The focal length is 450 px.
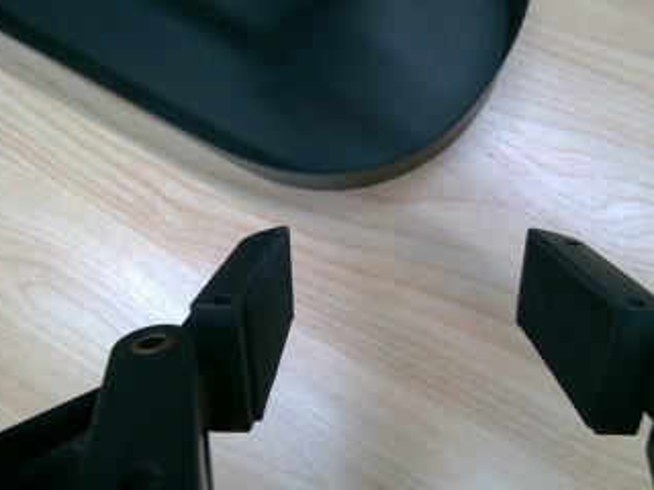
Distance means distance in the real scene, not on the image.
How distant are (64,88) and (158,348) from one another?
0.190 meters

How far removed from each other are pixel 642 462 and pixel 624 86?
0.493ft

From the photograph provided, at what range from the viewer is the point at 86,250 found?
20.3 centimetres

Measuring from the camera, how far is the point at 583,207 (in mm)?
171

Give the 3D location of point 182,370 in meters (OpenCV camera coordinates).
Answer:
(-0.020, 0.017, 0.063)

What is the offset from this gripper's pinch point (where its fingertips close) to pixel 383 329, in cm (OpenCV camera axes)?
(0.3, 2.8, 6.8)

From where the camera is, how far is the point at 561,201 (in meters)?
0.172

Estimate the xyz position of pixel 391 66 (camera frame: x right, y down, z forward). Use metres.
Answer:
(0.028, -0.076, 0.186)

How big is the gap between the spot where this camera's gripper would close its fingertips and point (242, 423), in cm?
5.3

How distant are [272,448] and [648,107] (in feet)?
0.682

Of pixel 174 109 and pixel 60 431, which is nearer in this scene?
pixel 60 431

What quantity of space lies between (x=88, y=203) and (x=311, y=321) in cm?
11.1

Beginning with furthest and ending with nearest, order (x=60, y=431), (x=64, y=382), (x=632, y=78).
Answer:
1. (x=64, y=382)
2. (x=632, y=78)
3. (x=60, y=431)

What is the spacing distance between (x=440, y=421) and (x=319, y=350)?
56mm

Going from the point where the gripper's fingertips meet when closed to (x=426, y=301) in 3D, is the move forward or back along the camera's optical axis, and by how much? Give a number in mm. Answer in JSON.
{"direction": "forward", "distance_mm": 66}

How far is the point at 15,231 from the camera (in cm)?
20.9

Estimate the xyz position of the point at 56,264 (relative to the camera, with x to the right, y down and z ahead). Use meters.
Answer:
(-0.117, 0.008, 0.204)

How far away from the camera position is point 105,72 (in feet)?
0.681

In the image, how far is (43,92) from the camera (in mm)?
213

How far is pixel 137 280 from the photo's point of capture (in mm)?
198

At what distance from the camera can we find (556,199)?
0.173 m

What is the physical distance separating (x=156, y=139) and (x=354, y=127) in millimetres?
87

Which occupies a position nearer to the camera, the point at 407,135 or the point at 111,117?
the point at 407,135

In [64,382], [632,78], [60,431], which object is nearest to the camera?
[60,431]

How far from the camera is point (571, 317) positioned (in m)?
0.081

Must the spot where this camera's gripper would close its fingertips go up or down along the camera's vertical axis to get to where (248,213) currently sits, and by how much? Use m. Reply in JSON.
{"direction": "up", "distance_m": 0.020}
